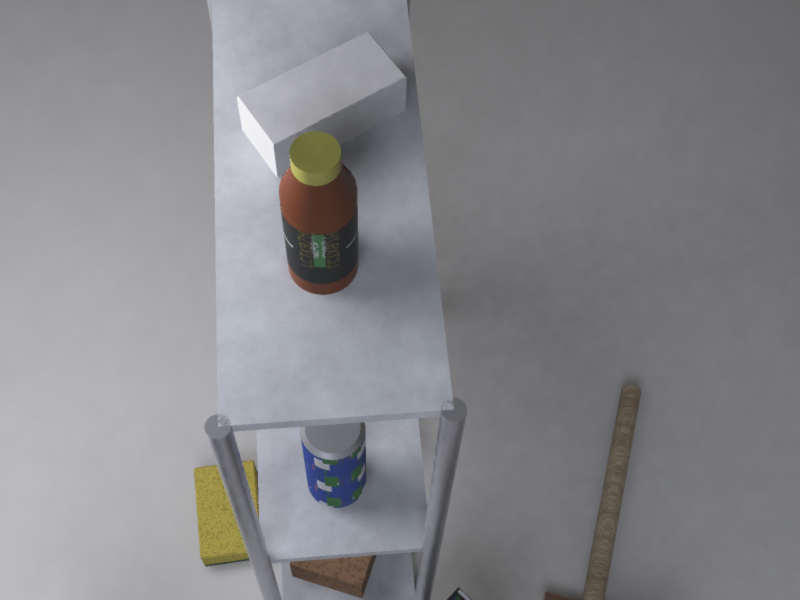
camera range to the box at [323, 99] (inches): 32
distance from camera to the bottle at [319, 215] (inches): 27
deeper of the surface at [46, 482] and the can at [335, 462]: surface at [46, 482]
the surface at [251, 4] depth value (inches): 35
